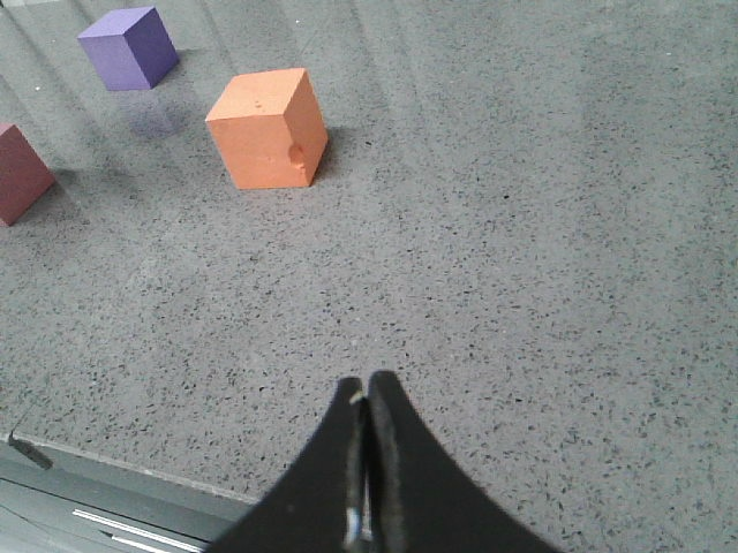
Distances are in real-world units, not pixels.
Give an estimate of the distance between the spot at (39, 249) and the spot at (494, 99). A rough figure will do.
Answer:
About 37 centimetres, straight-line.
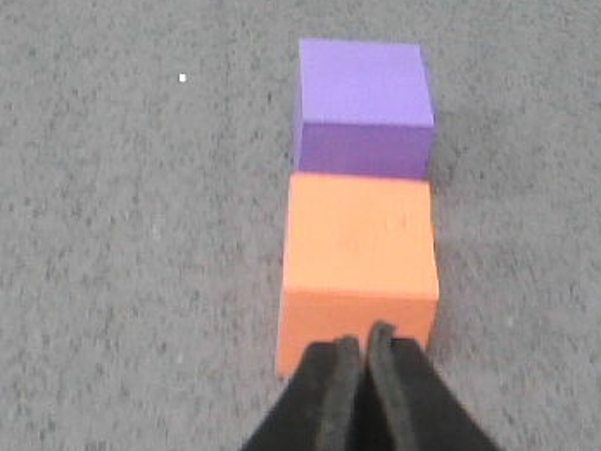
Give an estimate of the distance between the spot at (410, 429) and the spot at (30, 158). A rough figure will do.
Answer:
About 38 centimetres, straight-line.
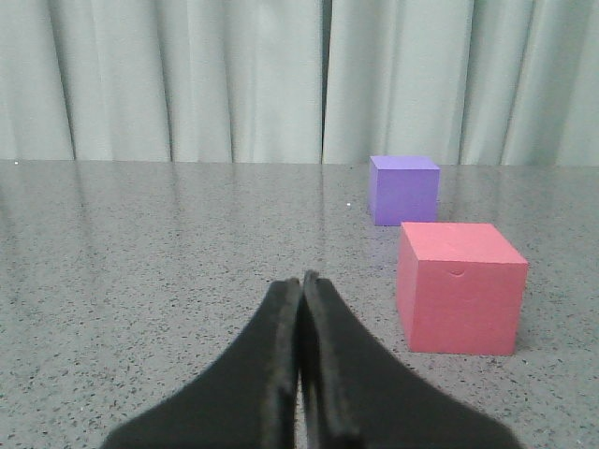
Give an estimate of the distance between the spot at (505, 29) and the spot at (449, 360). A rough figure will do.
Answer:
About 55 centimetres, straight-line.
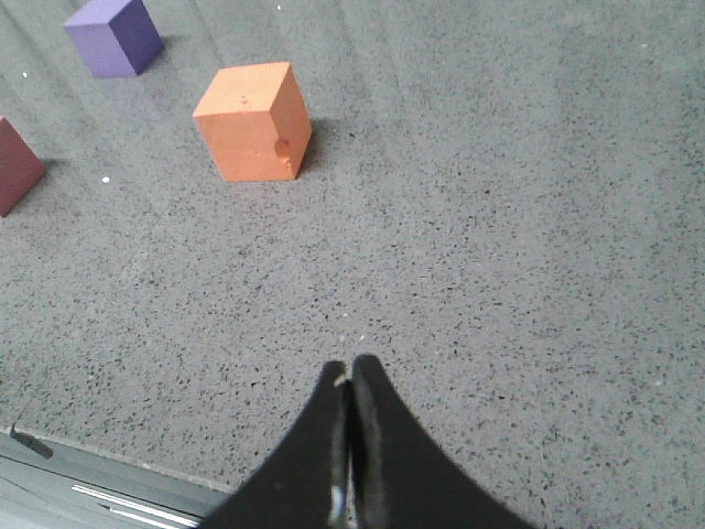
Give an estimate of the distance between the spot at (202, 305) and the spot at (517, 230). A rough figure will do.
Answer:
About 20 centimetres, straight-line.
